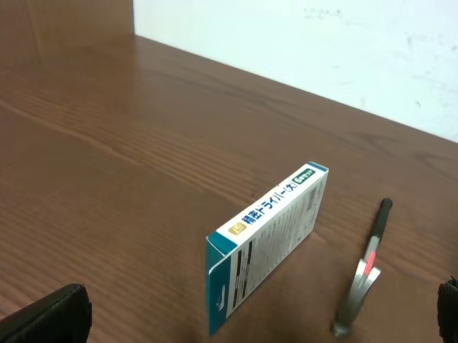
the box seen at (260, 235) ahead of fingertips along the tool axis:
119 millimeters
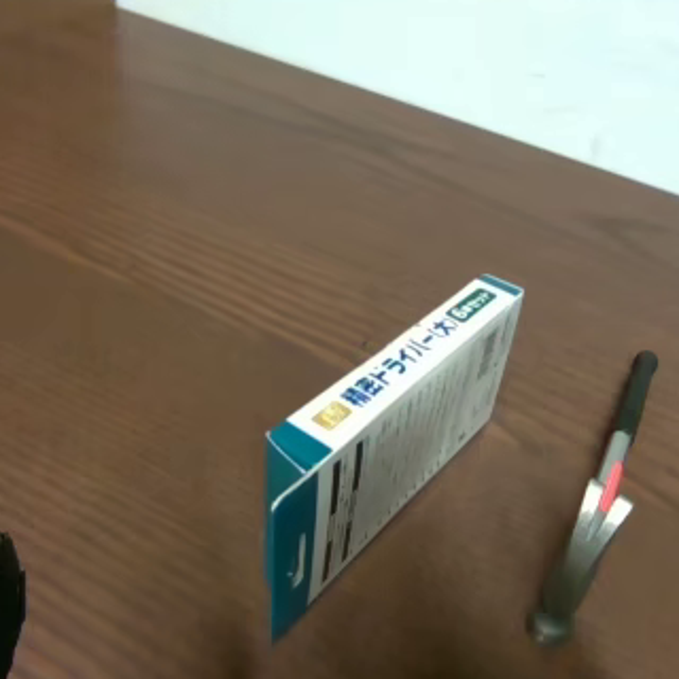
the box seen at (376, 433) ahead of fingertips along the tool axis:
117 millimeters
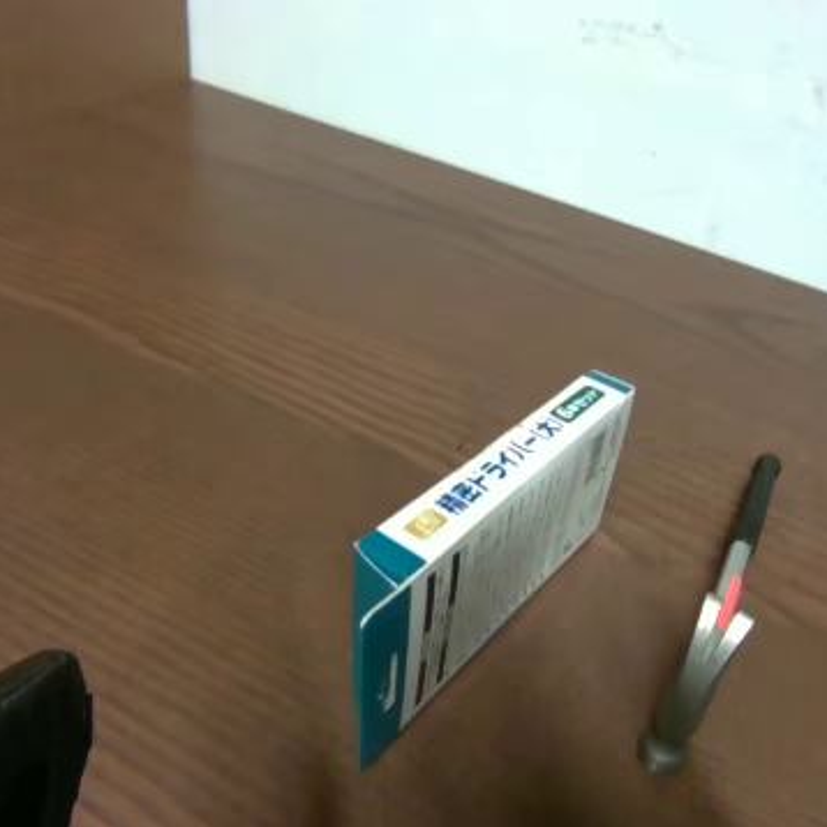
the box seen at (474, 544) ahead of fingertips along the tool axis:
117 millimeters
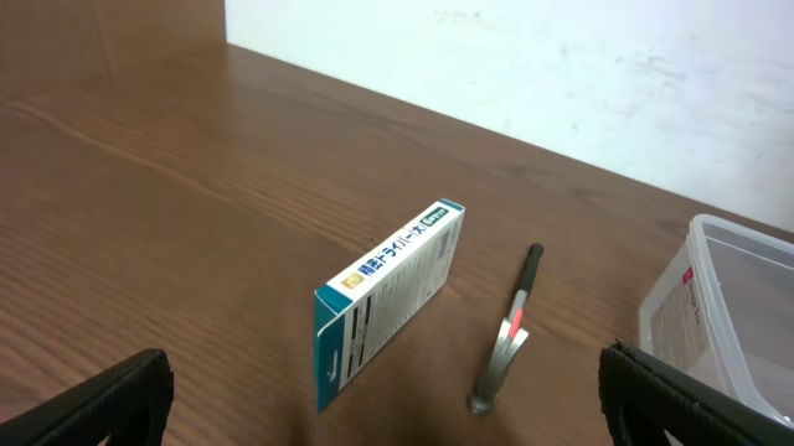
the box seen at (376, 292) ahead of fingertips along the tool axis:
115 millimeters
